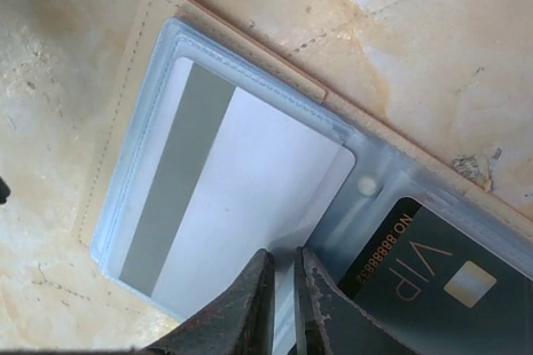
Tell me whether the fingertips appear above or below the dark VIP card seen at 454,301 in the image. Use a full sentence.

In the image, the fingertips are above the dark VIP card seen at 454,301.

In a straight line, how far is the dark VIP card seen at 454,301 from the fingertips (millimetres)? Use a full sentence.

Distance from the claw tips to the dark VIP card seen at 454,301 is estimated at 50 mm.

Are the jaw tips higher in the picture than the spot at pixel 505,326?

Yes.

